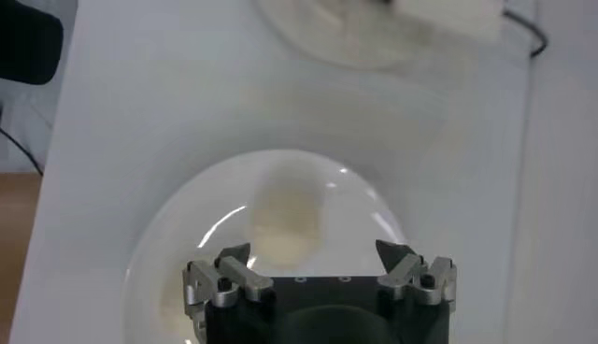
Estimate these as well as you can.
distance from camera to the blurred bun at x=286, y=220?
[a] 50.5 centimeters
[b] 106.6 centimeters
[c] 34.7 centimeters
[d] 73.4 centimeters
[c] 34.7 centimeters
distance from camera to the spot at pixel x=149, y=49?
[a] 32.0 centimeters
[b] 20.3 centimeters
[a] 32.0 centimeters
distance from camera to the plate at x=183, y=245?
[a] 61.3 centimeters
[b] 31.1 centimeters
[b] 31.1 centimeters
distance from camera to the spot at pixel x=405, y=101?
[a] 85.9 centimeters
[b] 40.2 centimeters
[b] 40.2 centimeters
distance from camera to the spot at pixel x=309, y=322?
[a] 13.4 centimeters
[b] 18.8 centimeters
[a] 13.4 centimeters
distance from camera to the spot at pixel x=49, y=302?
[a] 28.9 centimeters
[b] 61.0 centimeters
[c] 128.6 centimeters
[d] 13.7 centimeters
[a] 28.9 centimeters
